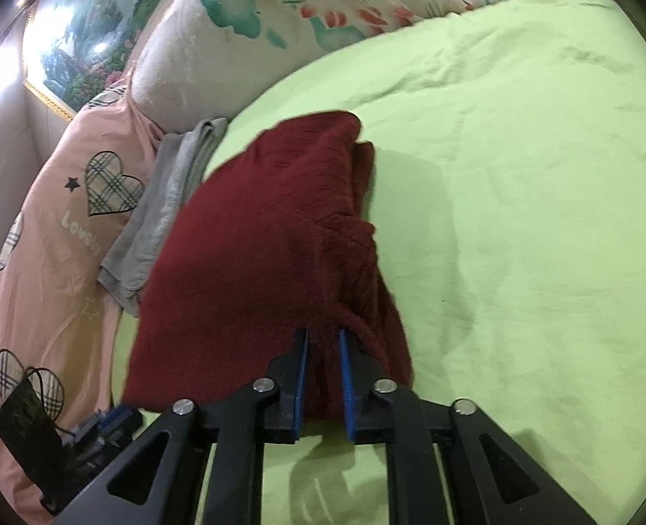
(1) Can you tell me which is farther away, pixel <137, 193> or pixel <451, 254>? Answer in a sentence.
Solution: Pixel <137, 193> is deeper.
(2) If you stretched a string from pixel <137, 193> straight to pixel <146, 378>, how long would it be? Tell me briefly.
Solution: ~28.1in
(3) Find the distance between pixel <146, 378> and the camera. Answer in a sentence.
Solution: That's 5.0in.
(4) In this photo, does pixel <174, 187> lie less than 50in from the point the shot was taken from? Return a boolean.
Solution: true
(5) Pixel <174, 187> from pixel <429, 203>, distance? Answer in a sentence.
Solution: They're about 21.3in apart.
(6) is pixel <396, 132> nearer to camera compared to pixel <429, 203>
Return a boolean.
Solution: false
